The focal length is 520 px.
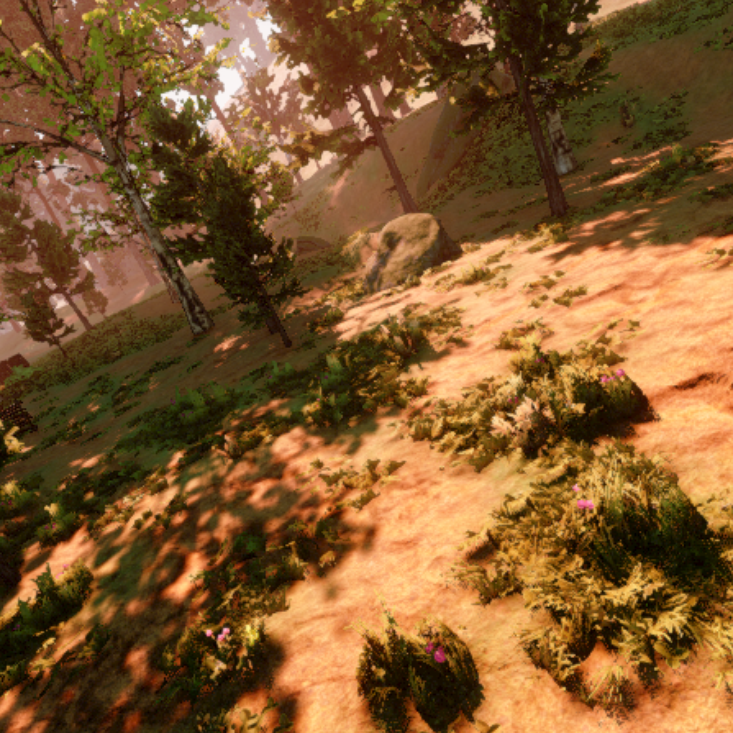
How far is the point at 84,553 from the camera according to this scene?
6436 millimetres

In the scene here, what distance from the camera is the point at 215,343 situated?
1711cm

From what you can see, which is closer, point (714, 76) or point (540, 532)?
point (540, 532)

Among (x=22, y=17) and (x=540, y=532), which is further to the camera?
(x=22, y=17)

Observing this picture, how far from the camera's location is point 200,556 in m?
5.28

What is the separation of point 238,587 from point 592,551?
9.58 ft

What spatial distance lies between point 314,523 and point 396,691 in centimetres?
229

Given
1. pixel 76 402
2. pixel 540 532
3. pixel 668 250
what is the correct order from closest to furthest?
pixel 540 532, pixel 668 250, pixel 76 402

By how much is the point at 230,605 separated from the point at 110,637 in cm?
134

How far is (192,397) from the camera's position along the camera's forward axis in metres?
9.74

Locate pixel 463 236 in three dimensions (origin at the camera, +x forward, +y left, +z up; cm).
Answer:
(1552, -280, 368)

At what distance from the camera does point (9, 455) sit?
19.5ft

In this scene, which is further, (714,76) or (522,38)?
(714,76)

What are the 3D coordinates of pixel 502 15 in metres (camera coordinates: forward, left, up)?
(10.00, -2.46, 6.29)

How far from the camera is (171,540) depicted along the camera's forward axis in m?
5.87

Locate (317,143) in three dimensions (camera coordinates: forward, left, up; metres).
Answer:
(23.17, 2.10, 9.39)

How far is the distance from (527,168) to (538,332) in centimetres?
1531

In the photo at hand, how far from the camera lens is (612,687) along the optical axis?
92.1 inches

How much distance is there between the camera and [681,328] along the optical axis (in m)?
5.42

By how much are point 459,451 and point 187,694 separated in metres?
3.06

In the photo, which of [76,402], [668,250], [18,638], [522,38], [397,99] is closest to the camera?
[18,638]

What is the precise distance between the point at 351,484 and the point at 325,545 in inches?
33.2

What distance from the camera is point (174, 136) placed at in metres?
13.6
